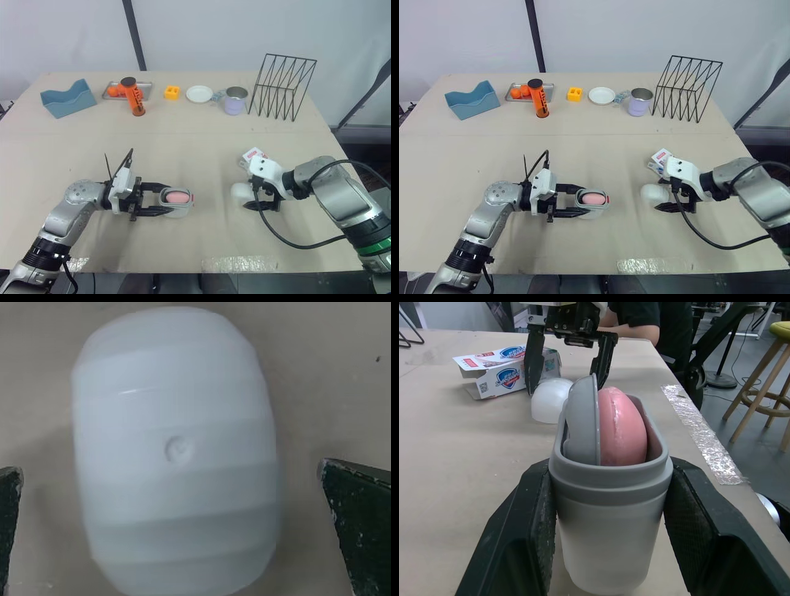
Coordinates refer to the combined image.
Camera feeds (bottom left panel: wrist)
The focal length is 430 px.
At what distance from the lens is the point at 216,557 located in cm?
8.2

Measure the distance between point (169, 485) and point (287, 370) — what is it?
0.045 meters

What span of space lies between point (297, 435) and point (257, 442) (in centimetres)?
2.3

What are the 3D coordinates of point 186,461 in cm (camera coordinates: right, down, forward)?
(-0.2, 0.2, 7.9)

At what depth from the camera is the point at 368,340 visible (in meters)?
0.106

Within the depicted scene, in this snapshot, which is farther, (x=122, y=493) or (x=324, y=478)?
(x=324, y=478)

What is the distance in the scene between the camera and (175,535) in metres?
0.080

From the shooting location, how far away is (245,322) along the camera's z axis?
0.343ft

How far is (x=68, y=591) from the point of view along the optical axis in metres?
0.096

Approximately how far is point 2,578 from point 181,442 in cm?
4.4

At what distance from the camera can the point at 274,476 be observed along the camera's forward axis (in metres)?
0.086

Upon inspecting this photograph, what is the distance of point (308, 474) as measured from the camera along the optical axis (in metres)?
0.104

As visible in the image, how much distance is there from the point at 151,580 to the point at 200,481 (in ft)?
0.071

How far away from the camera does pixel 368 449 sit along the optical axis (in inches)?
4.13

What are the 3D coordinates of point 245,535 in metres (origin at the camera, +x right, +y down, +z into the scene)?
(0.009, 0.016, 0.083)

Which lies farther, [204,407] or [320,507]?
[320,507]
